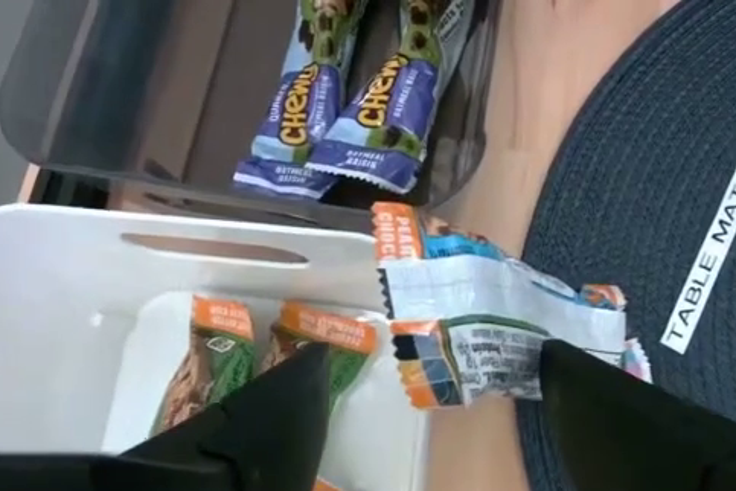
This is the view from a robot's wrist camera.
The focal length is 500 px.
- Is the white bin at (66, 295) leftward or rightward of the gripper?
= left
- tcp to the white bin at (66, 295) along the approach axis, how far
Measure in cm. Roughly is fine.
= 5
